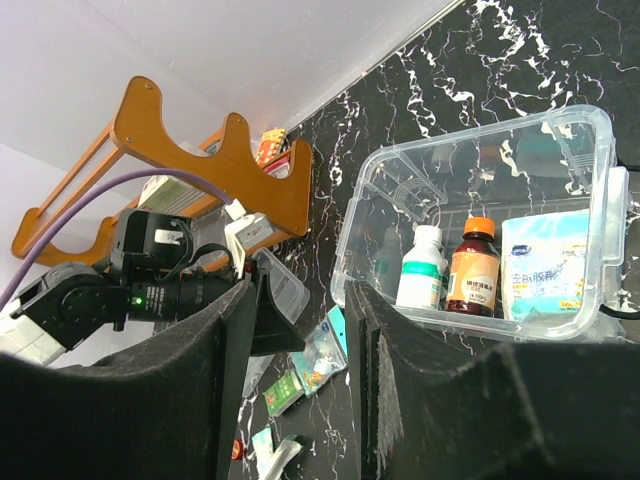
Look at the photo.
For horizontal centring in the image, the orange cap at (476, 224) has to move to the left.
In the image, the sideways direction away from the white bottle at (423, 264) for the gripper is left.
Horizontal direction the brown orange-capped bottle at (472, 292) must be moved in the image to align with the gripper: left.
